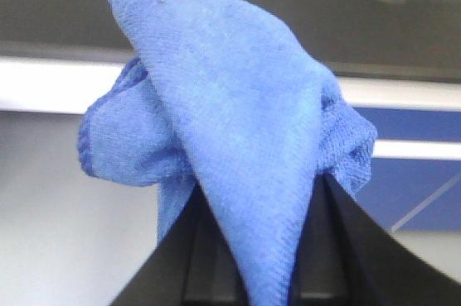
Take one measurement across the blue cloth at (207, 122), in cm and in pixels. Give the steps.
True size ≈ 6.4 cm
Edges: (159, 193), (278, 19)
Size in the image = √((278 - 159)² + (193 - 19)²) = 211 px
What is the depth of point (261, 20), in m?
0.13
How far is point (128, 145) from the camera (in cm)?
11.8
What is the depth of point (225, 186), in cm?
9.4
